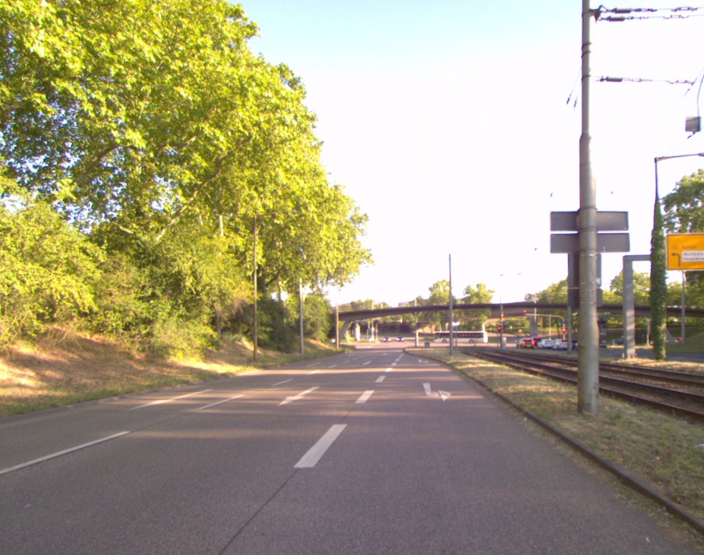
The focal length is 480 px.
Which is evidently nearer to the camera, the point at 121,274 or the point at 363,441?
the point at 363,441

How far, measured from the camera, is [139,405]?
14.4 metres

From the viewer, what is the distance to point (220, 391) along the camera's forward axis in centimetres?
1742

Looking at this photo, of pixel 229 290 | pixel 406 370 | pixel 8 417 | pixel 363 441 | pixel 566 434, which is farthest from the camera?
pixel 229 290

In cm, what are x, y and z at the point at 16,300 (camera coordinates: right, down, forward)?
(-1171, 97, 1870)

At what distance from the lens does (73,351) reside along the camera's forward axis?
21390 millimetres

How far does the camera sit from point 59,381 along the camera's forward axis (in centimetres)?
1705

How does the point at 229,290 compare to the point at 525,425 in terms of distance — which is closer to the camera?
the point at 525,425

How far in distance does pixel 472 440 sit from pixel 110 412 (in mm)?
10205

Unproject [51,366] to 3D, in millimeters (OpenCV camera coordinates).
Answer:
(-10489, 3276, 18205)

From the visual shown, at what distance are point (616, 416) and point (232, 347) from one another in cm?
3181

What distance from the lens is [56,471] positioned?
6913mm

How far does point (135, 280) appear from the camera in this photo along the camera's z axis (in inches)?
999

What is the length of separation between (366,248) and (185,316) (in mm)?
44317

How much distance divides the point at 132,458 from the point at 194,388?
12.3m

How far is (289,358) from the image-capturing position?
139 ft

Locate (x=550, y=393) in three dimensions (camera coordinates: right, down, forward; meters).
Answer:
(5.01, 2.90, 11.39)

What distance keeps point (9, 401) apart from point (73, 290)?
13.9ft

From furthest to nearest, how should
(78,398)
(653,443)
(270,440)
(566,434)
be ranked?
(78,398)
(270,440)
(566,434)
(653,443)

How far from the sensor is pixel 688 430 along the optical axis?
728 centimetres

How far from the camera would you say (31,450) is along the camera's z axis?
853 centimetres

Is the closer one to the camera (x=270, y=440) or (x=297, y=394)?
(x=270, y=440)

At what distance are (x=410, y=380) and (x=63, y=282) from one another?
12067 mm
